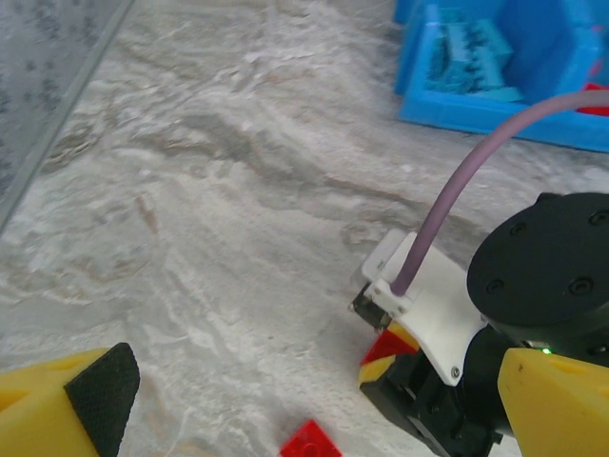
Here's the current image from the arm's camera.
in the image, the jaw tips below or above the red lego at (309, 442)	above
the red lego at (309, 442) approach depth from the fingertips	10.0 cm
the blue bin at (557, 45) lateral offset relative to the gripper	right by 24.1 cm
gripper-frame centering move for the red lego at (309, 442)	left by 0.2 cm; down by 17.3 cm
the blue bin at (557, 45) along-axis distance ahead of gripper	34.3 cm
